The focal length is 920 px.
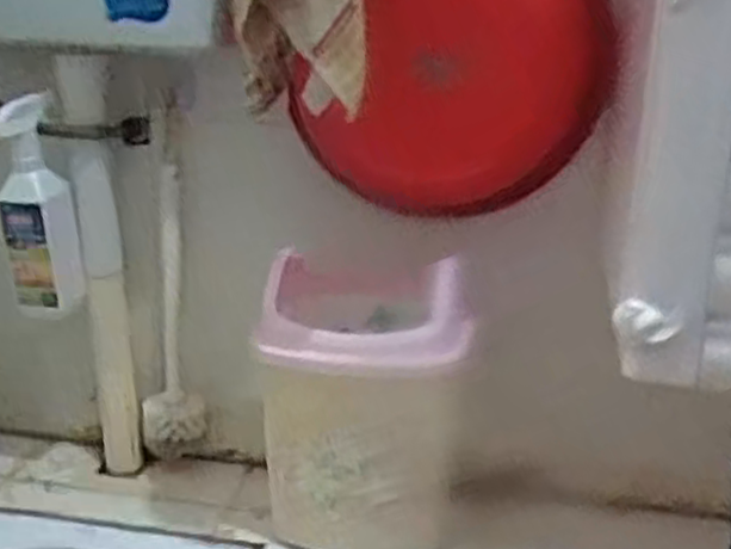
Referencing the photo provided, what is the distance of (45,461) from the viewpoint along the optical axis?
1194 mm

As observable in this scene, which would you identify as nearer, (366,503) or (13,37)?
(13,37)

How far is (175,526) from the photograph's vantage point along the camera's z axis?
1.07 meters

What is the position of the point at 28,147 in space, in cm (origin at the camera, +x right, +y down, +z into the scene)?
(-36.2, -13.6, 97.2)

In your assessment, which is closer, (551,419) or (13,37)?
(13,37)

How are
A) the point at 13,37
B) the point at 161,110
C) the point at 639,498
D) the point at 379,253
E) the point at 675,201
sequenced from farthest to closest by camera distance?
the point at 379,253
the point at 639,498
the point at 161,110
the point at 13,37
the point at 675,201

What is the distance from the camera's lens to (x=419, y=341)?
3.074 feet

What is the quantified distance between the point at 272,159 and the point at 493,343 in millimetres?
375

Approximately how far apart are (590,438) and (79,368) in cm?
63.8

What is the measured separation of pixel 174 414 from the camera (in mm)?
1132

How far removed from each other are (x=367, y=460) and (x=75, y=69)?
52.4cm

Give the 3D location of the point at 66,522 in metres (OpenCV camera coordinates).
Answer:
(-0.351, 0.291, 1.065)

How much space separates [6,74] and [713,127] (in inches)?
29.74

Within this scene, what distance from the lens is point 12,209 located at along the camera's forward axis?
96.8cm

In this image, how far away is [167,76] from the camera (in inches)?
37.37

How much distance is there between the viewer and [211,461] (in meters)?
1.23

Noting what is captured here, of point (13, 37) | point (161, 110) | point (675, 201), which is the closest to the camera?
point (675, 201)

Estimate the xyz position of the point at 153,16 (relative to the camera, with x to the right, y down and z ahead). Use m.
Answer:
(-0.204, -0.249, 0.877)

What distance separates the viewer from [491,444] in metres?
1.02

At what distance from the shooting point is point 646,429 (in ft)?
3.54

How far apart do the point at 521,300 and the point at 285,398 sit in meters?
0.27

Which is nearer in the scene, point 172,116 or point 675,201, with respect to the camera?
point 675,201

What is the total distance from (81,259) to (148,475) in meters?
0.29
